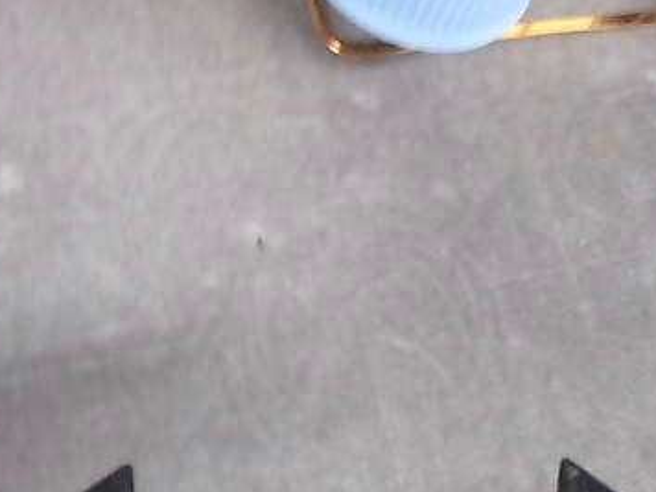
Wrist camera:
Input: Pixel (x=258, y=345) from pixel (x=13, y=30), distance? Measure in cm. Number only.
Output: 13.3
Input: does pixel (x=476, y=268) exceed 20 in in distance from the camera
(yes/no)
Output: no
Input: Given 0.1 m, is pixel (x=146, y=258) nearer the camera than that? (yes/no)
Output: no
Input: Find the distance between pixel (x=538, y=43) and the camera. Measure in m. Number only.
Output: 0.341
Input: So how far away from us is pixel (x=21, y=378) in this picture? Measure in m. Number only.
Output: 0.249
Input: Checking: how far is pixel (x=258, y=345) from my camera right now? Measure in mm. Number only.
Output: 271
